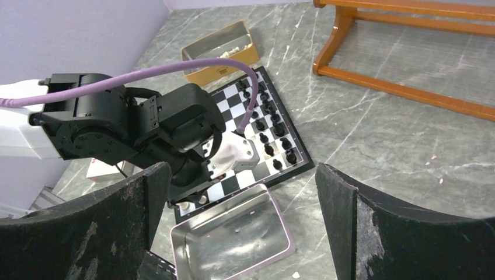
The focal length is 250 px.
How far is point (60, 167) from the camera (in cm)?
70.4
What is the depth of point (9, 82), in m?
0.580
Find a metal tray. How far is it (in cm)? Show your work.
Pixel: (234, 238)
Edge pixels: (175, 262), (281, 216)
Span in pixels = √((281 − 175)² + (262 − 216)²) = 116 px
True span ≈ 19.5 cm
Depth = focal length × true span / span in pixels = 250 × 19.5 / 116 = 42.0 cm
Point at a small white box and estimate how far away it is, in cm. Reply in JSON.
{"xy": [102, 172], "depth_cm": 59.3}
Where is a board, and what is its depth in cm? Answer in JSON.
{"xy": [229, 95], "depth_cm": 59.0}
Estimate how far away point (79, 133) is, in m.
0.231
